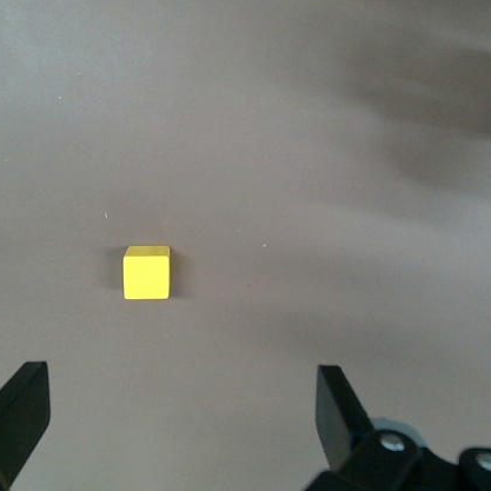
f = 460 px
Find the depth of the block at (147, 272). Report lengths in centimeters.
50.2 cm
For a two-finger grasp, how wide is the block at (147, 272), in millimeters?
53 mm
